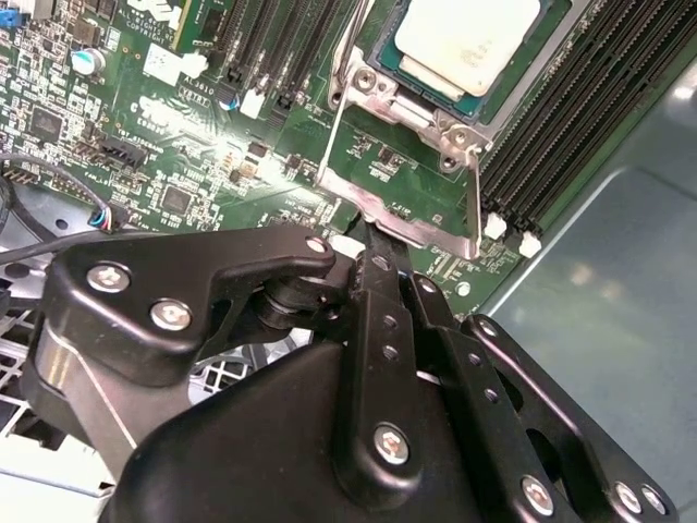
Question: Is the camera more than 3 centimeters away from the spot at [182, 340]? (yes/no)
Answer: Yes

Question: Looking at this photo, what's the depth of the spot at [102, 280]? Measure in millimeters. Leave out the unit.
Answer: 68

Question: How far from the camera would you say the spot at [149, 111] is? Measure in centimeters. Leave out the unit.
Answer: 17.6

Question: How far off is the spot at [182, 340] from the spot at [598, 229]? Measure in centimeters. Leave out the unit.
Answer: 18.1

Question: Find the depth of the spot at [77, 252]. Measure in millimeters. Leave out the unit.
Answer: 71

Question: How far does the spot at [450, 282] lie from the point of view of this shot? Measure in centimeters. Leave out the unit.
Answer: 22.4

